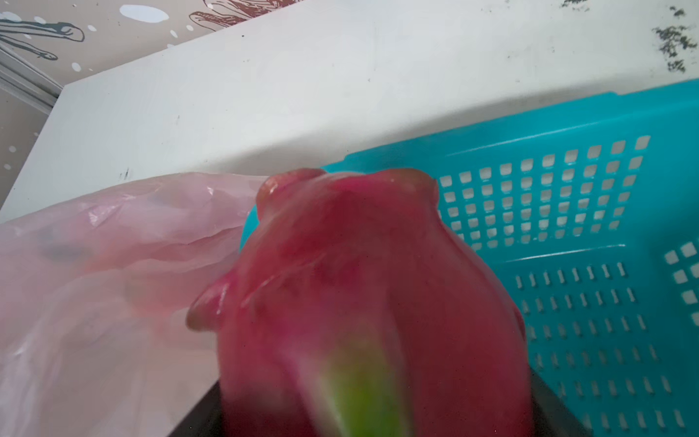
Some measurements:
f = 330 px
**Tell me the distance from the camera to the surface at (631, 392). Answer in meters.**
0.182 metres

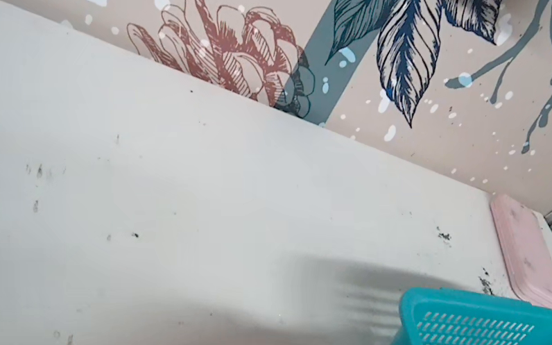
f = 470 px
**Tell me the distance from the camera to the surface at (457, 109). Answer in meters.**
0.747 metres

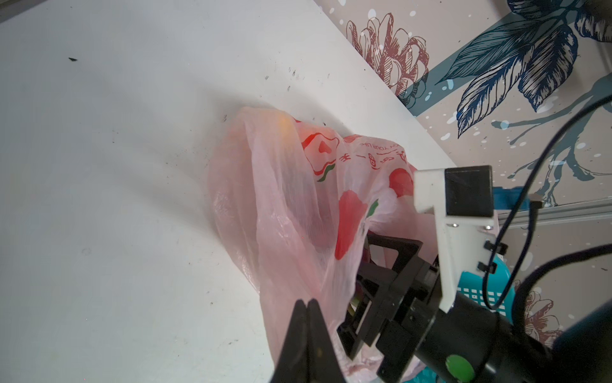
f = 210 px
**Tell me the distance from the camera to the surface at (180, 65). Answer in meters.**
0.271 metres

